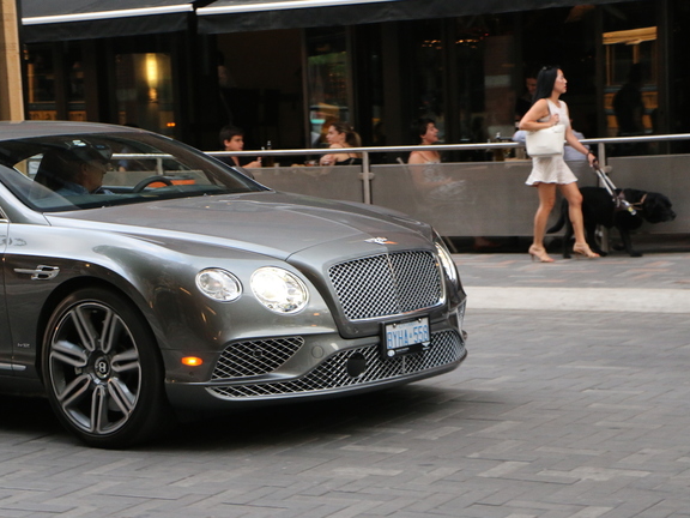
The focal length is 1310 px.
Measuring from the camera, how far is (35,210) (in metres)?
6.27

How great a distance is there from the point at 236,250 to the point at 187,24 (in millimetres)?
11911

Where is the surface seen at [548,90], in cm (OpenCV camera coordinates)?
(192, -159, 1239)

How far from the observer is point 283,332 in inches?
222

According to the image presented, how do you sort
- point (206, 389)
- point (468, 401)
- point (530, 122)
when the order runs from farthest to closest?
point (530, 122)
point (468, 401)
point (206, 389)

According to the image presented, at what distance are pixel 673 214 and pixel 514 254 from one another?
1682 mm

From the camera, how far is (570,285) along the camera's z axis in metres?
10.9

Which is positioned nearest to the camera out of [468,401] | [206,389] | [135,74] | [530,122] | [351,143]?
[206,389]

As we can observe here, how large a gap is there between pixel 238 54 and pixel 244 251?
15.4 metres

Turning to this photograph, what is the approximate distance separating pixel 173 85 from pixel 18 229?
15.3m

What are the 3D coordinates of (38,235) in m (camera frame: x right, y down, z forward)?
(-1.43, -0.11, 6.11)

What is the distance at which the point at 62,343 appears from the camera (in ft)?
19.6

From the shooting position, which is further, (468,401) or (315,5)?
(315,5)

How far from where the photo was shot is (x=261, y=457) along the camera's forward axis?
18.4ft

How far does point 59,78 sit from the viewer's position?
22.0 m

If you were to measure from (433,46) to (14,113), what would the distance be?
681 cm

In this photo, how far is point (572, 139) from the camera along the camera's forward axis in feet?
40.9

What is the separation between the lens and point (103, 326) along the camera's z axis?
19.2ft

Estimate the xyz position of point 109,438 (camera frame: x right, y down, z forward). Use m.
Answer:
(-1.06, 0.80, 5.87)

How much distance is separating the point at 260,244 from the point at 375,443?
3.34 feet

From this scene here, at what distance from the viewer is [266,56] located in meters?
20.4

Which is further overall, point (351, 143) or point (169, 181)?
point (351, 143)

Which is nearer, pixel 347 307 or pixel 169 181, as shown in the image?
pixel 347 307
